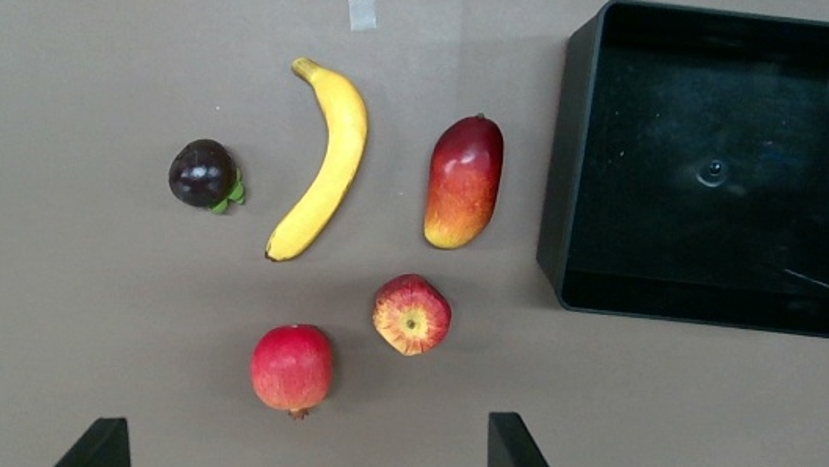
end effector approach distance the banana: 387 millimeters
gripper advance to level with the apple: 363 millimeters
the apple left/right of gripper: right
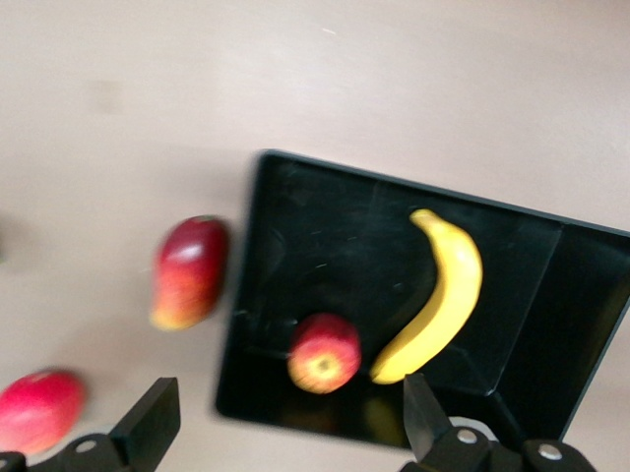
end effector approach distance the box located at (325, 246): 237 millimeters
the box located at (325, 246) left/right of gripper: right
